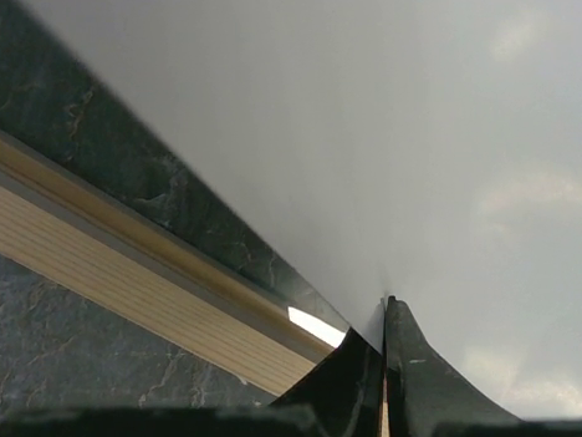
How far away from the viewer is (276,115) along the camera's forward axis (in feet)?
0.529

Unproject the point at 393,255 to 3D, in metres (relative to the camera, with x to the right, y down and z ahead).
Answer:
(0.035, 0.013, 0.180)

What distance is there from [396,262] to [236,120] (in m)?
0.069

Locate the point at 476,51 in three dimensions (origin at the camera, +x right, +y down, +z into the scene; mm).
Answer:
(57, -51, 159)

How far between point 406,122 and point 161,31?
7.3 cm

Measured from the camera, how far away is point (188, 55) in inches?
6.04

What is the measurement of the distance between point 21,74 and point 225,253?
6.8 centimetres

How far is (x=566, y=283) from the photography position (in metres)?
0.187

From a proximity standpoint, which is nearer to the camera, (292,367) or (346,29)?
(346,29)

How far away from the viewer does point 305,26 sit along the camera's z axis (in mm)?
154

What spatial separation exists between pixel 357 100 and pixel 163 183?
0.061 metres

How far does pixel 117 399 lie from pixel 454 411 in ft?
0.450

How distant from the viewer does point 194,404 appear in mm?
185

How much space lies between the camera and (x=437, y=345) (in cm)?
18.9

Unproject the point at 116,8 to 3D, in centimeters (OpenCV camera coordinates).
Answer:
(-4.2, -5.2, 14.8)

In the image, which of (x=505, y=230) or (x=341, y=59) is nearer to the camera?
(x=341, y=59)

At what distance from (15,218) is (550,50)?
0.162 m

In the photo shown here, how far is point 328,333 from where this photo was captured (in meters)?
0.182

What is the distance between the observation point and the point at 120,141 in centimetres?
15.6

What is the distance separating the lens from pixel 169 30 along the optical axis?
5.94 inches

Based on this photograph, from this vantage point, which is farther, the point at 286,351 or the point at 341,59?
the point at 286,351
